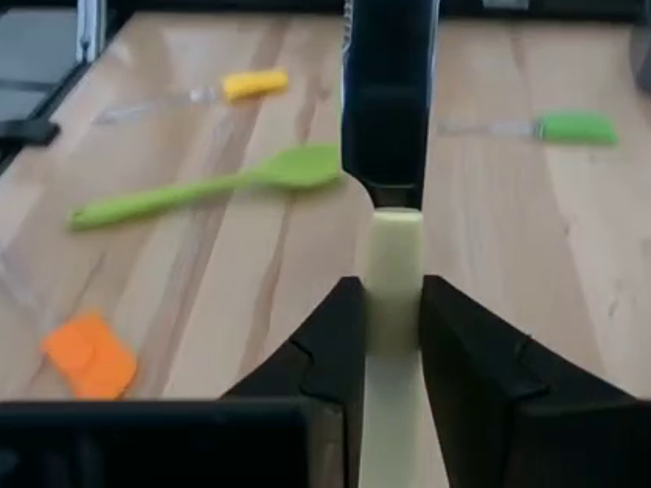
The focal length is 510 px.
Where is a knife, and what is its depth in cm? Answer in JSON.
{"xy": [390, 114], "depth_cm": 8.9}
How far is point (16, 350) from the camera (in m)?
0.28
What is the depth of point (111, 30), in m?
0.55
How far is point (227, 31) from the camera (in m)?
0.54
